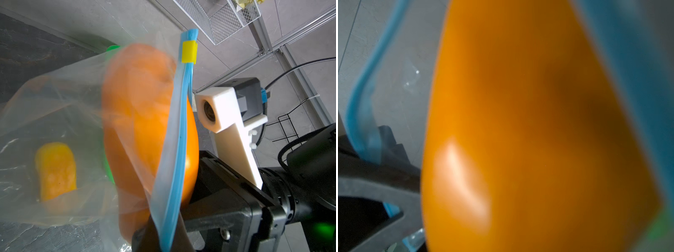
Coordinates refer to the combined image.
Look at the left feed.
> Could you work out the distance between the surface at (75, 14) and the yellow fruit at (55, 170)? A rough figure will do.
39 cm.
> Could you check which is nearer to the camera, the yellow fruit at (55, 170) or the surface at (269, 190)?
The surface at (269, 190).
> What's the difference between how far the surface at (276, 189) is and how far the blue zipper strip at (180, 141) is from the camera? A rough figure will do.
6 cm.
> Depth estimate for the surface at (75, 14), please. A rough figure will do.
37 cm.
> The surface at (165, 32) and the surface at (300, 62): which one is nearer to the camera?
The surface at (165, 32).
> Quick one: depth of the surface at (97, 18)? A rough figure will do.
39 cm.
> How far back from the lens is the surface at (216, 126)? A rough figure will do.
11 cm.
